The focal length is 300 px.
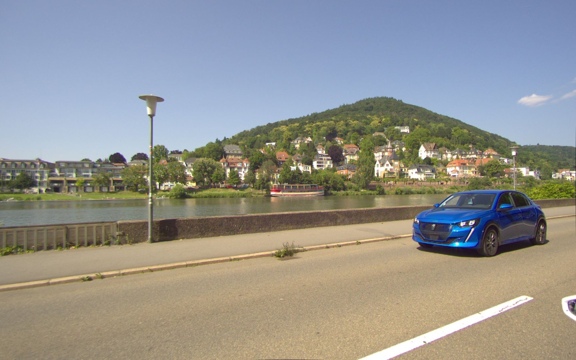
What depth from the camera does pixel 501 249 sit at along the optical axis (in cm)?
648

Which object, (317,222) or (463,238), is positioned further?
(317,222)

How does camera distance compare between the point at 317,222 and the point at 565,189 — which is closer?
the point at 317,222

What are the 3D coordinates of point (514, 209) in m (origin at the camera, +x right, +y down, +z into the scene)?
(5.42, 0.64, 7.16)

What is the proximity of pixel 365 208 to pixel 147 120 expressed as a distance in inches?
350

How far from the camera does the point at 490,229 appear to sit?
685 centimetres

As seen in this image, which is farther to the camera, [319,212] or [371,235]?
[319,212]

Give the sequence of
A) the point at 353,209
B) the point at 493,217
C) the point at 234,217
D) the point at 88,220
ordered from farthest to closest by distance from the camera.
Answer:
the point at 353,209 > the point at 234,217 > the point at 88,220 > the point at 493,217

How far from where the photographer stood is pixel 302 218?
10974 mm

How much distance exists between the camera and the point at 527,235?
810 centimetres

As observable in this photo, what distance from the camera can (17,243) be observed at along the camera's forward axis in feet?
23.0

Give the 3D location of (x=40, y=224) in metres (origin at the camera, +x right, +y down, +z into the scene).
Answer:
(-6.13, 1.00, 7.25)

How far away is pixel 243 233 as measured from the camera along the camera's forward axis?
30.3ft

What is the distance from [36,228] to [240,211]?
5294 millimetres

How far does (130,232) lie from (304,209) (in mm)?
5686

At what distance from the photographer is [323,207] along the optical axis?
37.8 feet

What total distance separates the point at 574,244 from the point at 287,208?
25.9 feet

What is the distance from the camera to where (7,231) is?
694cm

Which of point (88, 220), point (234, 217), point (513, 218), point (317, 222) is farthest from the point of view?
point (317, 222)

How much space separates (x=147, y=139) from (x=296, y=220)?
5.52 meters

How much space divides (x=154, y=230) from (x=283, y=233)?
3.70 meters

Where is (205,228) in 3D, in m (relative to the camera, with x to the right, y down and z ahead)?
(-2.63, 1.38, 9.15)

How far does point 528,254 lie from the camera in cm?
597
